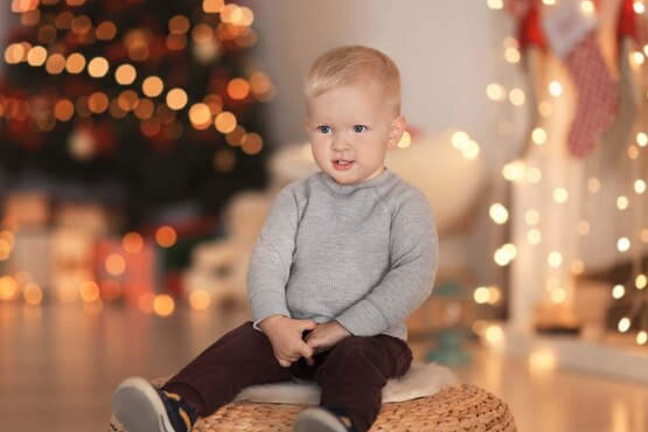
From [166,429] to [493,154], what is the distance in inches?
102

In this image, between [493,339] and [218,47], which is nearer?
[493,339]

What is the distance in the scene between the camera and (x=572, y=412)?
2.63 m

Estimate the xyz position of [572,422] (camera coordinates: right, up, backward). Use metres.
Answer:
(0.56, -0.46, -2.52)

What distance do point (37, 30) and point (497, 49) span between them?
242 centimetres

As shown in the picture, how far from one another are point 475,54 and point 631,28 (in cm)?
93

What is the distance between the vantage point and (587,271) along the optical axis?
11.5 feet

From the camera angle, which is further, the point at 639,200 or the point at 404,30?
the point at 404,30

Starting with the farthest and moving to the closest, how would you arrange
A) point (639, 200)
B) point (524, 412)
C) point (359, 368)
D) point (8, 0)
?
point (8, 0) → point (639, 200) → point (524, 412) → point (359, 368)

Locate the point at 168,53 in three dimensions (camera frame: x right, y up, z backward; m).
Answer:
(-0.70, 0.74, -5.07)

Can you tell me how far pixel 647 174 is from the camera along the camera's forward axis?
10.2 feet

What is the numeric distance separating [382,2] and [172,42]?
1105 millimetres

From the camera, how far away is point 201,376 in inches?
62.4

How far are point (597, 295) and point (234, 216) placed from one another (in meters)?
1.67

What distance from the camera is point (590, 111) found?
329 cm

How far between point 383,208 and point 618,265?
1859 millimetres

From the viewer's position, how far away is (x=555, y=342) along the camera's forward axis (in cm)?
339

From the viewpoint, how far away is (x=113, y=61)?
5.09m

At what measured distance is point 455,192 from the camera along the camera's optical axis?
3.70 metres

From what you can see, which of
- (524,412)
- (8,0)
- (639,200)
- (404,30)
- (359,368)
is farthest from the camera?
(8,0)

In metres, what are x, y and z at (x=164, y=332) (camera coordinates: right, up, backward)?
(-0.57, -0.41, -3.99)

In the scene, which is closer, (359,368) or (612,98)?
(359,368)

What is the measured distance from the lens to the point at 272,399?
162 centimetres
